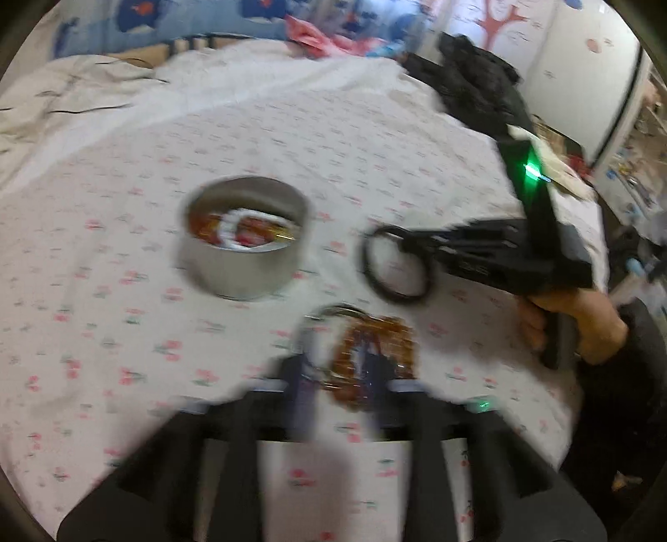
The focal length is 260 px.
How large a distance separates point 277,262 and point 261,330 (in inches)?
1.92

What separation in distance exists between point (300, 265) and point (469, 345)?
16.1cm

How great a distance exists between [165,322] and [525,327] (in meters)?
0.298

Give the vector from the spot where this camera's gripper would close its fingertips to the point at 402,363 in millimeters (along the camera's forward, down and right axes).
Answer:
(48, 33, 53)

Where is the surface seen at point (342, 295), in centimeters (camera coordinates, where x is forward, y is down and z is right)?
(20.5, 1.9, 0.9)

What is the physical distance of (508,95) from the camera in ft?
1.927

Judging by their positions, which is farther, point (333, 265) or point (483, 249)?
point (333, 265)

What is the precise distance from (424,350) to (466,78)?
967 mm

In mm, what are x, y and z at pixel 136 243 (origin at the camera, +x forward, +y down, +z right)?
(179, -25, -173)

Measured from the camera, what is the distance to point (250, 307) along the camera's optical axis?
0.584ft

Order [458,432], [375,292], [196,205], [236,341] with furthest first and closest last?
[375,292]
[196,205]
[236,341]
[458,432]

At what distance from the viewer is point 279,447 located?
12.4 cm

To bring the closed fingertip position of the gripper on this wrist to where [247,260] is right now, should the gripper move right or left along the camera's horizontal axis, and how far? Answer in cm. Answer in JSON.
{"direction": "left", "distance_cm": 5.2}

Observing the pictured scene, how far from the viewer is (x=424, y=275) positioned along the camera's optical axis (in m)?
0.237

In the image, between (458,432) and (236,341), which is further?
(236,341)

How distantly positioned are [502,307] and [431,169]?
24.4 cm

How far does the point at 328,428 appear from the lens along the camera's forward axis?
0.459ft

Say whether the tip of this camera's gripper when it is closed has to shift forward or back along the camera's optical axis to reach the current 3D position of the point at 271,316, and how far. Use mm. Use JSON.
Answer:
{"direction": "forward", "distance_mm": 48}

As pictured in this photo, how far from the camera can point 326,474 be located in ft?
0.385

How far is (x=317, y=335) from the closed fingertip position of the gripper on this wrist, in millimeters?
50

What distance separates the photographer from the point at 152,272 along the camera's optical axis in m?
0.169

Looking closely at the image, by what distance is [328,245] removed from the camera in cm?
23.1

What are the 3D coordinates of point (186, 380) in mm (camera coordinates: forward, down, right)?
(132, 68, -91)

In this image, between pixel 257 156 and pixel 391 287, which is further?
pixel 257 156

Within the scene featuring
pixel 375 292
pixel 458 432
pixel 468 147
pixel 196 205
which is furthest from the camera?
pixel 468 147

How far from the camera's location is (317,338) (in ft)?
0.582

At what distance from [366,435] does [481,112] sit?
0.912 metres
